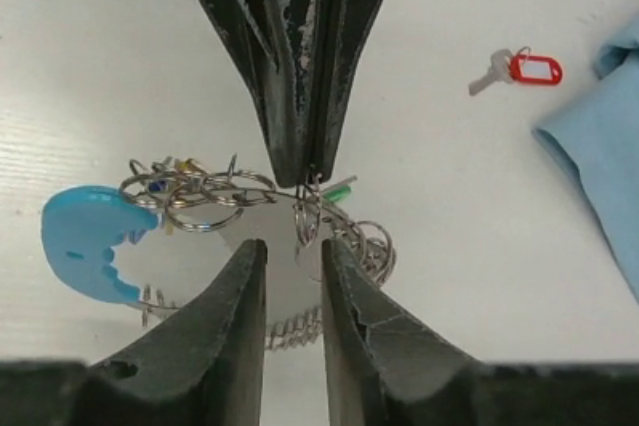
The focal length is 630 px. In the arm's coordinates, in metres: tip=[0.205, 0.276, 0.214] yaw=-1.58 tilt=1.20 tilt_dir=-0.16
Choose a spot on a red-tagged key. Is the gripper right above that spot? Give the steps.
Red-tagged key: at (529, 69)
Where the gripper would land: (166, 312)
Gap right in the picture ≈ 0.252 m
Gap up in the picture ≈ 0.179 m
Picture right, in the arm's axes = (cos(yaw), sin(yaw)) = (cos(-1.58), sin(-1.58)) = (-0.009, -1.000)
Picture up, in the arm's axes = (-sin(yaw), cos(yaw)) = (1.000, -0.009)
Move = gap right * picture right + gap up * picture up = 0.252 * (-0.009, -1.000) + 0.179 * (1.000, -0.009) = (0.177, -0.254) m
New position = tip + move = (0.205, 0.276) + (0.177, -0.254) = (0.382, 0.022) m
Length of the move = sqrt(0.177^2 + (-0.254)^2) = 0.310 m
Lined up (within 0.02 m)? 0.310 >= 0.02, so no
